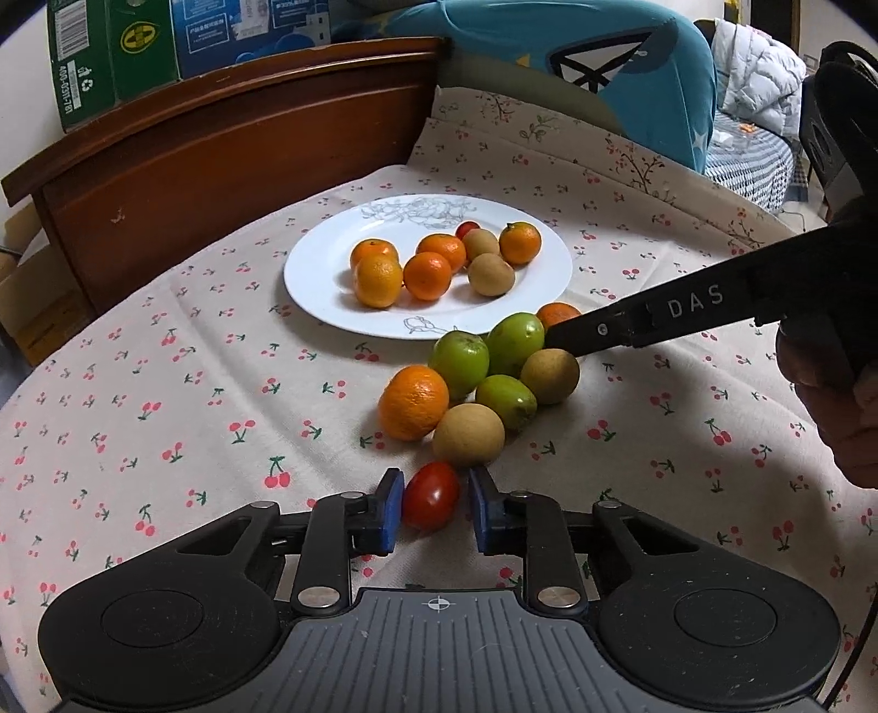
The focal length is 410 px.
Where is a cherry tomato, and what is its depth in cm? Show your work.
Pixel: (431, 493)
Edges: (421, 530), (440, 462)
Span in pixels = √((440 - 421)² + (530 - 462)²) = 71 px
Real span ≈ 2.7 cm
Distance = focal length · real span / span in pixels = 410 · 2.7 / 71 = 15.6 cm
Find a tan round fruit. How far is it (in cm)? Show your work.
Pixel: (471, 434)
Edges: (433, 434), (505, 434)
Span in pixels = 505 - 433 = 72 px
Real span ≈ 2.9 cm
Distance = focal length · real span / span in pixels = 410 · 2.9 / 72 = 16.5 cm
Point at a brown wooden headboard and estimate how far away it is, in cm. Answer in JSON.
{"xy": [199, 157], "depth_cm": 28.8}
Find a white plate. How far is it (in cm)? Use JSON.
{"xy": [318, 278], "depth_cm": 26.3}
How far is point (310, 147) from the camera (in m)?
0.362
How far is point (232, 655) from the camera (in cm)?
4.3
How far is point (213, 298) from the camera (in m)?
0.270
